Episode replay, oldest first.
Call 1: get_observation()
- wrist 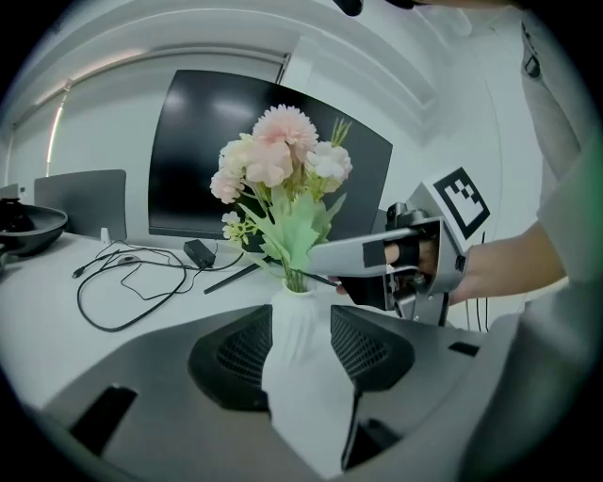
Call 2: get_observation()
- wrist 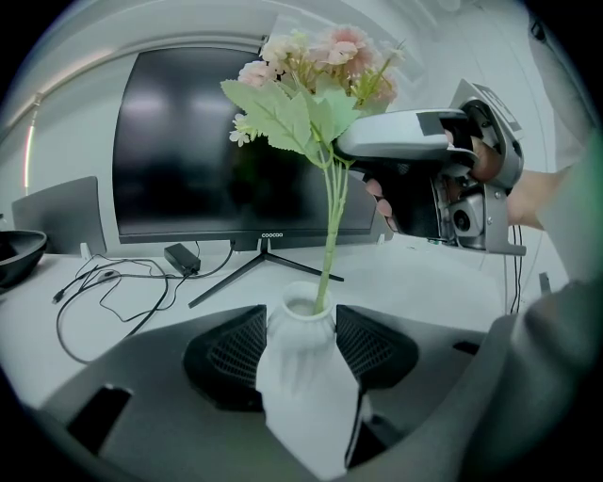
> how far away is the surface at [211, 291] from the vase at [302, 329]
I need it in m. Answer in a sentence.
The distance separating the vase at [302, 329] and the surface at [211, 291] is roughly 0.230 m.
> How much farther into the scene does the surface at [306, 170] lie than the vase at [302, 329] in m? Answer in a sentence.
The depth of the surface at [306, 170] exceeds that of the vase at [302, 329] by 0.183 m.
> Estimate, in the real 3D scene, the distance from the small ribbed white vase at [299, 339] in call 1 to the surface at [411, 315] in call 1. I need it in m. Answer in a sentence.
The 3D distance between the small ribbed white vase at [299, 339] in call 1 and the surface at [411, 315] in call 1 comes to 0.117 m.
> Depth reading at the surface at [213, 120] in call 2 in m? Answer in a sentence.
The range from the camera to the surface at [213, 120] in call 2 is 0.163 m.
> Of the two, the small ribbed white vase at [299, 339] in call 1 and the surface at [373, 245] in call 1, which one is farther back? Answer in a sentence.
Between the surface at [373, 245] in call 1 and the small ribbed white vase at [299, 339] in call 1, the one that lies farther from the camera is the small ribbed white vase at [299, 339] in call 1.
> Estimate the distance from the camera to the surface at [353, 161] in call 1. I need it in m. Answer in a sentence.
Looking through the camera, the surface at [353, 161] in call 1 is about 0.334 m away.
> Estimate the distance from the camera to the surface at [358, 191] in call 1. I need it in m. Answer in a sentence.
The range from the camera to the surface at [358, 191] in call 1 is 0.375 m.
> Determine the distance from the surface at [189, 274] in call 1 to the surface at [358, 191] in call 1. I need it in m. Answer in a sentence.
From the surface at [189, 274] in call 1 to the surface at [358, 191] in call 1 it is 0.495 m.
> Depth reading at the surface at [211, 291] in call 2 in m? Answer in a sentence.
The estimated depth of the surface at [211, 291] in call 2 from the camera is 0.230 m.
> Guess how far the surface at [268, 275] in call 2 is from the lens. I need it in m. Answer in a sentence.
Measured from the camera, the surface at [268, 275] in call 2 is 0.320 m away.
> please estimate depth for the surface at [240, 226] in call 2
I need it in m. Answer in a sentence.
The distance between the lens and the surface at [240, 226] in call 2 is 0.252 m.
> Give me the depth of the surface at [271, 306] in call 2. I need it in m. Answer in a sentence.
The estimated depth of the surface at [271, 306] in call 2 from the camera is 0.235 m.
